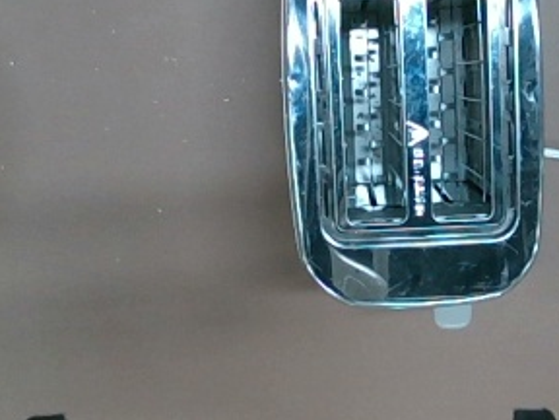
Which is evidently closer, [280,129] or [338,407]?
[280,129]

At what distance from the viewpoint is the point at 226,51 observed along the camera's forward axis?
62.1cm

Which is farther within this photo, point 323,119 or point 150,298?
point 150,298

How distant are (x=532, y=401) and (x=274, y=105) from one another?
34.1 centimetres

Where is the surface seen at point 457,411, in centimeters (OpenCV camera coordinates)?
(15.6, 17.5, 66.1)

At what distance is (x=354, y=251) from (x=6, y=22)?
0.371 meters

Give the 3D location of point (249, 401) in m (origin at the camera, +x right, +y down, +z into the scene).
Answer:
(-0.025, 0.166, 0.677)

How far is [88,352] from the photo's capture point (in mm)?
681

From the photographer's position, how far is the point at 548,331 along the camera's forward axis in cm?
64.1

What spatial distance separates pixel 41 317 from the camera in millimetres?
679

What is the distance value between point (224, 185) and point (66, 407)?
0.799ft

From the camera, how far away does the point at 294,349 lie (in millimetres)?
664

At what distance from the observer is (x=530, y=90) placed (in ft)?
1.423

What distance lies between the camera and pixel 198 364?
674 millimetres

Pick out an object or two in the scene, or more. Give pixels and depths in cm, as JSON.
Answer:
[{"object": "toaster", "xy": [412, 100], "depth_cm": 44.1}]

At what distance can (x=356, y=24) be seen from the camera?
0.494 meters

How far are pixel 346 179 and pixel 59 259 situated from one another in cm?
31.4
